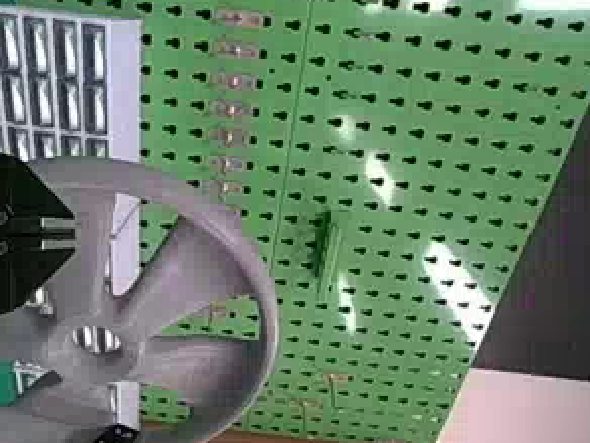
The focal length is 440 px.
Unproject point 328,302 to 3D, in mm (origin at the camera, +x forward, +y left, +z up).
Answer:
(961, -70, -176)

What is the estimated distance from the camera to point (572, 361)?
1149mm

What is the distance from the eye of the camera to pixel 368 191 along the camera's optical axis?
0.855 metres

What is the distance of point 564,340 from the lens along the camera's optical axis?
44.13 inches

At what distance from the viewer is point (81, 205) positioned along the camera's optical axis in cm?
28.5

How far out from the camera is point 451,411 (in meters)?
1.225

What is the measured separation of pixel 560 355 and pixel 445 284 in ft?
1.399

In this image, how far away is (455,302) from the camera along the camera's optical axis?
3.175 ft

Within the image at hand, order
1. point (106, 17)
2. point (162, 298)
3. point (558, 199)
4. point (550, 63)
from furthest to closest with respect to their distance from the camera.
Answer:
point (558, 199) → point (550, 63) → point (106, 17) → point (162, 298)

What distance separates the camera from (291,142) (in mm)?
809

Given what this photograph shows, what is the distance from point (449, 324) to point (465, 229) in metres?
0.233

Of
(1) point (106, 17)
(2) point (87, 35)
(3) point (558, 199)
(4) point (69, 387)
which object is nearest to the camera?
(4) point (69, 387)

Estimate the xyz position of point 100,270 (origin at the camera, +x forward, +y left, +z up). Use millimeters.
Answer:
(300, 141, -35)

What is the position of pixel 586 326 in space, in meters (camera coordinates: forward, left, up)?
(1.101, -0.687, -0.250)

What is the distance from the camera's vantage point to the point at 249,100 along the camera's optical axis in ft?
2.537

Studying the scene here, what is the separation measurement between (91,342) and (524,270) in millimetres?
935

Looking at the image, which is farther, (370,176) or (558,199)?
(558,199)

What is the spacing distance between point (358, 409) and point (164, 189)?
99.8 centimetres

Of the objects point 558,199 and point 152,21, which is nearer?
point 152,21

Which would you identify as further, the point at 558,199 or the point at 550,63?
the point at 558,199

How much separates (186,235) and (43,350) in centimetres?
14.3

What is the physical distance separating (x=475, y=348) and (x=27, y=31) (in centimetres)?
106.0

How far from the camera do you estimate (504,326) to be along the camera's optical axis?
1094mm
